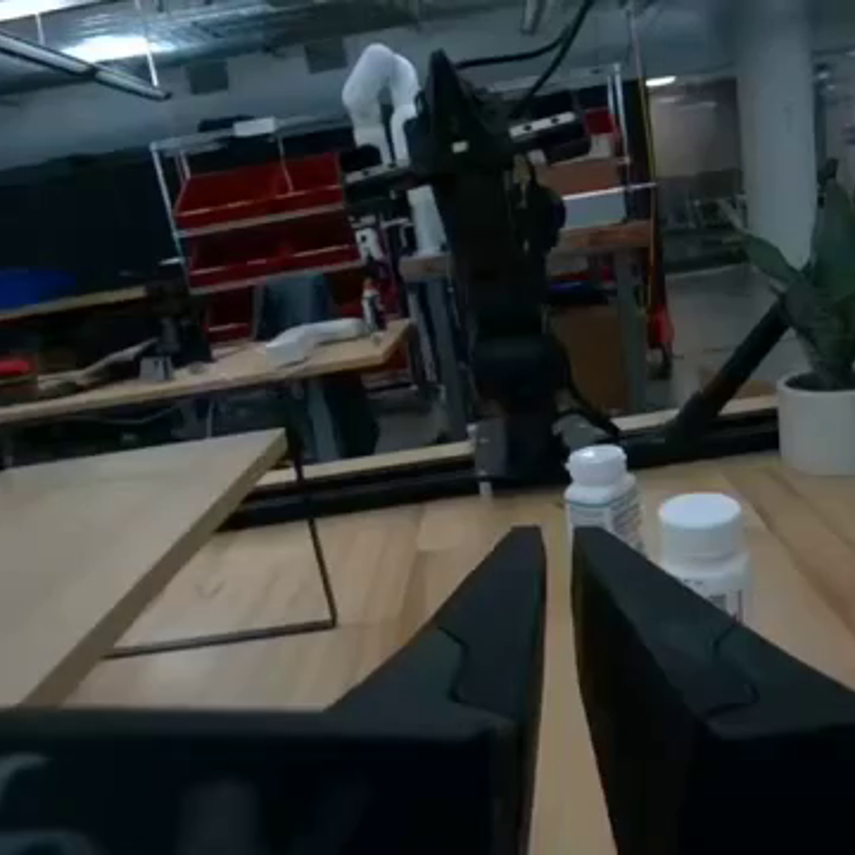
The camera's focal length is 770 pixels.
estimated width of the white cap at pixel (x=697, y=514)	4 cm
